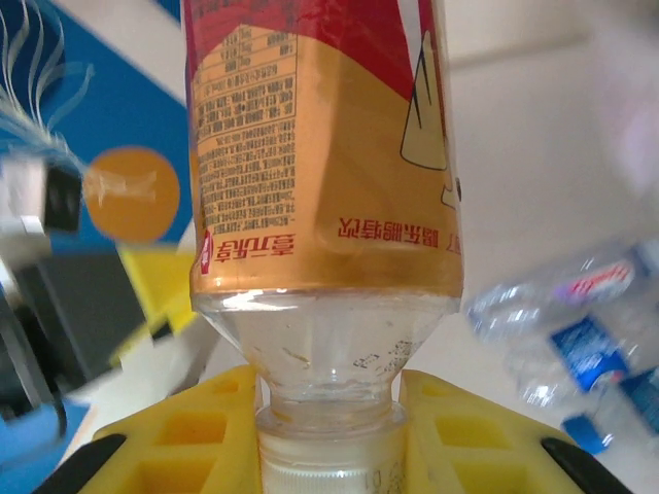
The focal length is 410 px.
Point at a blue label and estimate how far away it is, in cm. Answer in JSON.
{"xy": [589, 352], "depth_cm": 32.9}
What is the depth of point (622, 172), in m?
0.43
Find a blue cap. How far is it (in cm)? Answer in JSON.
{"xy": [580, 427], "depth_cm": 32.4}
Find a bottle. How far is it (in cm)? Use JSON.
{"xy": [563, 362], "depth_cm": 33.7}
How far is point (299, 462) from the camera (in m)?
0.07
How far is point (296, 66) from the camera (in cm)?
7.1
